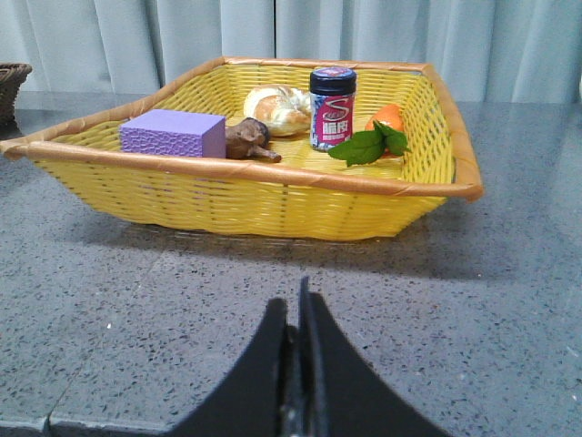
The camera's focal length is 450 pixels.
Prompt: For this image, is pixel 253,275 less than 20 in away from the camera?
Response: Yes

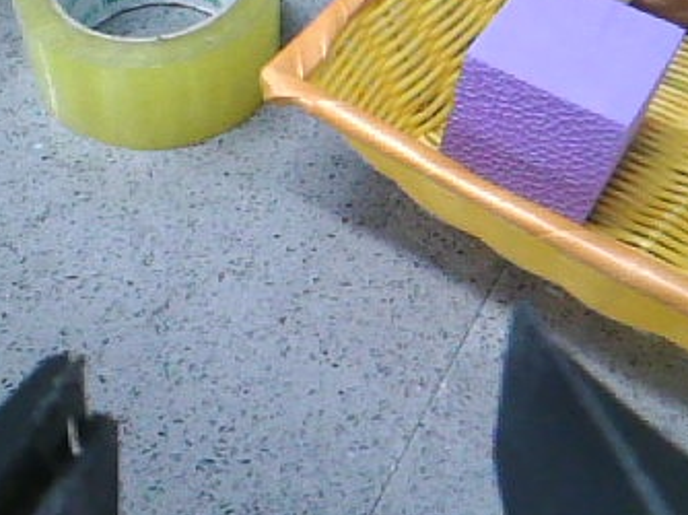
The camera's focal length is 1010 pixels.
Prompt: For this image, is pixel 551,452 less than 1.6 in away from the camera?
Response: No

